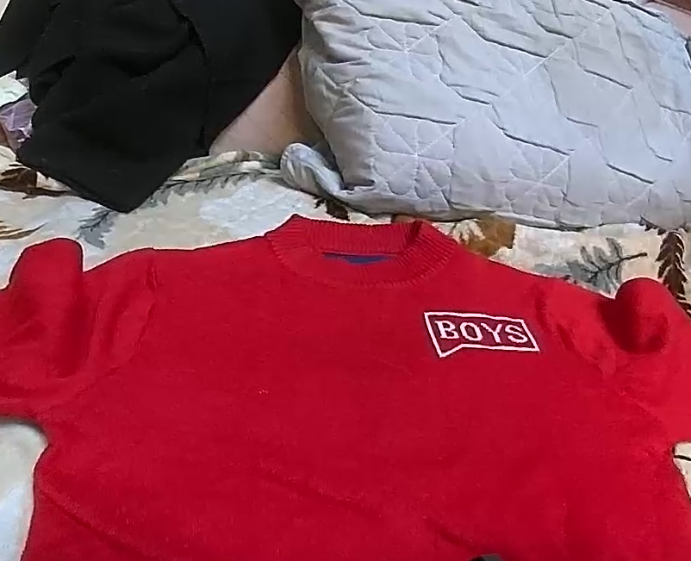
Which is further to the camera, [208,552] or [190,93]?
[190,93]

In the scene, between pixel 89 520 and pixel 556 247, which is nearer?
pixel 89 520

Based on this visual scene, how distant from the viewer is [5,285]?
35.9cm

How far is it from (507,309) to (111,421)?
310 mm

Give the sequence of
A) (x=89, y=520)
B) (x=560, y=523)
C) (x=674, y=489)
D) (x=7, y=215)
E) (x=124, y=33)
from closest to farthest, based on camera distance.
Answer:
(x=89, y=520) → (x=560, y=523) → (x=674, y=489) → (x=7, y=215) → (x=124, y=33)

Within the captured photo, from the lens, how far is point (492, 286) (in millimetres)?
436

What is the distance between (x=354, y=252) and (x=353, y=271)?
2.6 cm

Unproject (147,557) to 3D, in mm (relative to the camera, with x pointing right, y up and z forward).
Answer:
(-87, -124, 202)

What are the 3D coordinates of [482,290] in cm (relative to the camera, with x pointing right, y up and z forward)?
(11.4, -0.5, 42.9)

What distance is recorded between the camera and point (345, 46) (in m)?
0.500

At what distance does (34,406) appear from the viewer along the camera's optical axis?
0.249 m

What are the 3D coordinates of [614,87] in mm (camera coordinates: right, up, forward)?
(342, 255, 572)

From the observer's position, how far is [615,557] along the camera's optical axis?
245mm

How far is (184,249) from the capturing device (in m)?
0.430

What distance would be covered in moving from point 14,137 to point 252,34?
11.85 inches

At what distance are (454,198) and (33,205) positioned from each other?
41.6 cm

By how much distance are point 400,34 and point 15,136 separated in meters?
0.446

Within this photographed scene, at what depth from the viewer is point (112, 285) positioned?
355 mm

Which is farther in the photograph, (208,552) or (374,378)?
(374,378)

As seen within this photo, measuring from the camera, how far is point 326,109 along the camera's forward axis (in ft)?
1.694

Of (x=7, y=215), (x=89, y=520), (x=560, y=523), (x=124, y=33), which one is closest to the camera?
(x=89, y=520)

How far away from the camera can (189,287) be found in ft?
1.221

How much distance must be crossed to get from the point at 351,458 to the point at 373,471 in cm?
1.4
